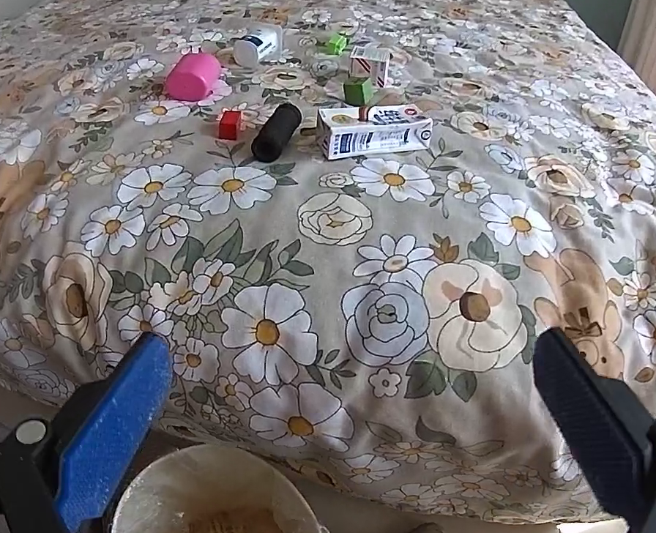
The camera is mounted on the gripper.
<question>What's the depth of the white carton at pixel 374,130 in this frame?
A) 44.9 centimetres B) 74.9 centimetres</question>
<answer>A)</answer>
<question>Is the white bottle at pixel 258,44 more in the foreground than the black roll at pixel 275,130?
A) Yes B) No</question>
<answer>B)</answer>
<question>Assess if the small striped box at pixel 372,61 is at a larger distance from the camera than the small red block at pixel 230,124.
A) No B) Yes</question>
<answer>B)</answer>
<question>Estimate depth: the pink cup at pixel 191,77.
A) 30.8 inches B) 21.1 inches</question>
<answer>B)</answer>
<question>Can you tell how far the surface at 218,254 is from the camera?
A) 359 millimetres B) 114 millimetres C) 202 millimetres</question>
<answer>A)</answer>
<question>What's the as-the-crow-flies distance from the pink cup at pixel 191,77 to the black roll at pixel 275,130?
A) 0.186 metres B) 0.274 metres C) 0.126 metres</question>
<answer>A)</answer>
